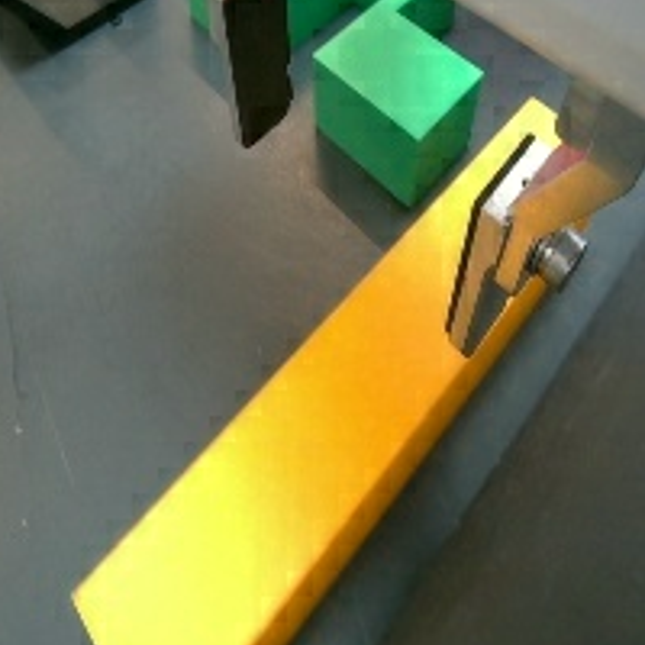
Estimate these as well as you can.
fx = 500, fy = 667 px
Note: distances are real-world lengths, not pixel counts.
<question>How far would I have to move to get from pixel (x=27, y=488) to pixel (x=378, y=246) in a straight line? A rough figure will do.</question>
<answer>That's roughly 15 cm.</answer>
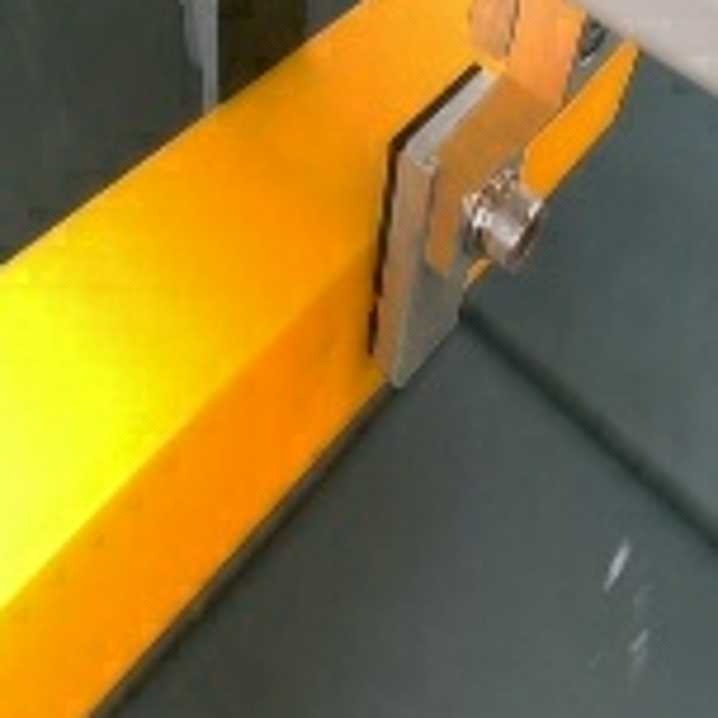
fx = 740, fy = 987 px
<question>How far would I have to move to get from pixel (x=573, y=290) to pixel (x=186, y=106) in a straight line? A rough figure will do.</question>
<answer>That's roughly 20 cm.</answer>
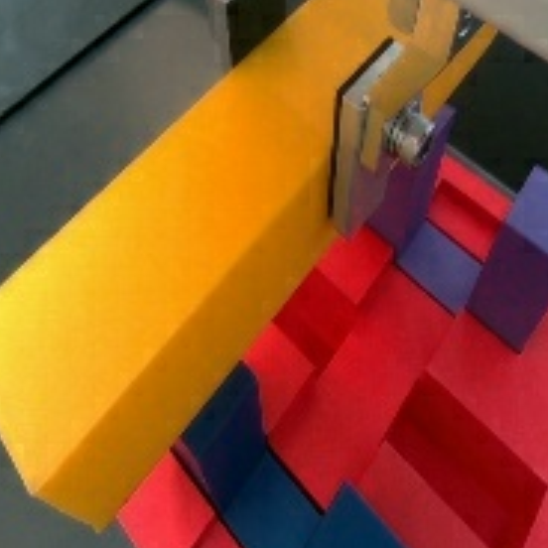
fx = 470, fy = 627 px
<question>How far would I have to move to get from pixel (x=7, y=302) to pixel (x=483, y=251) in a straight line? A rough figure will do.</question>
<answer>That's roughly 24 cm.</answer>
